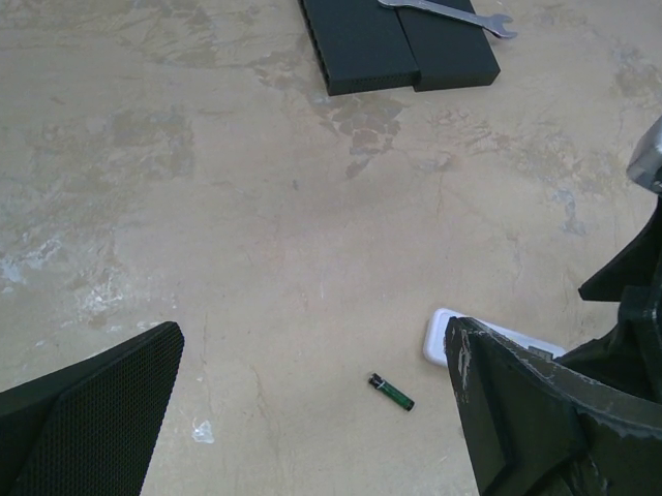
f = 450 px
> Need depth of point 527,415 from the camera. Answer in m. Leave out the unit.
0.088
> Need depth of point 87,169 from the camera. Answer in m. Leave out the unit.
0.410
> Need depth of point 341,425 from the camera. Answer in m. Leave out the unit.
0.367
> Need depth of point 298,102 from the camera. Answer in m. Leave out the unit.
0.471
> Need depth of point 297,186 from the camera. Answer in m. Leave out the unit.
0.437
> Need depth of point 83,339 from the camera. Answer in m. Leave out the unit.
0.360
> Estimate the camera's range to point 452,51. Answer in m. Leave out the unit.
0.498
